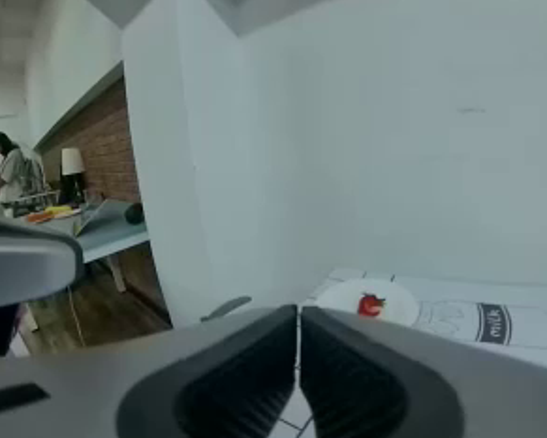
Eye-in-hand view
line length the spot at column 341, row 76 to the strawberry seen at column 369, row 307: 18.3 inches
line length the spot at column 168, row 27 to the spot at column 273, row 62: 11.7 inches
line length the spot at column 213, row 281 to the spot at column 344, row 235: 14.7 inches
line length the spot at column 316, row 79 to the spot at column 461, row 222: 17.4 inches
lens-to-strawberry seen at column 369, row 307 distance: 15.6 inches
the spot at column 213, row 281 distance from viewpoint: 30.8 inches
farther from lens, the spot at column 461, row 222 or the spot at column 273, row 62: the spot at column 273, row 62
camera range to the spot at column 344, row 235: 26.7 inches
